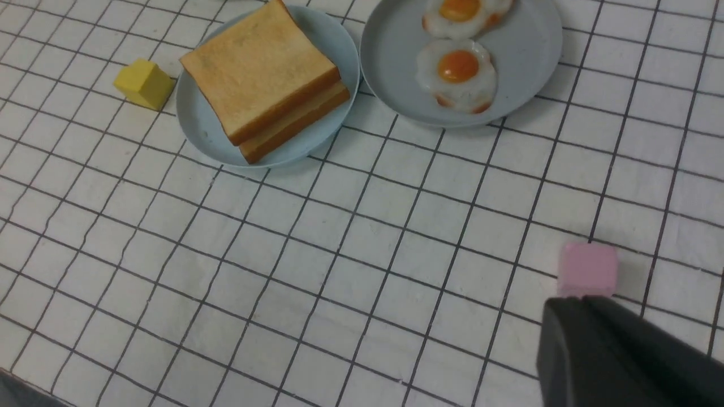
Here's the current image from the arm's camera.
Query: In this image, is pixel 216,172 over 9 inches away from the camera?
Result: Yes
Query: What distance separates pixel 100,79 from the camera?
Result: Pixel 100,79 has a depth from the camera of 22.4 inches.
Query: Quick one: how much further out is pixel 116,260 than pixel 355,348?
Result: Measured from the camera, pixel 116,260 sits behind pixel 355,348 by 2.7 inches.
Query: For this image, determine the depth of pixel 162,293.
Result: The photo places pixel 162,293 at a depth of 18.1 inches.
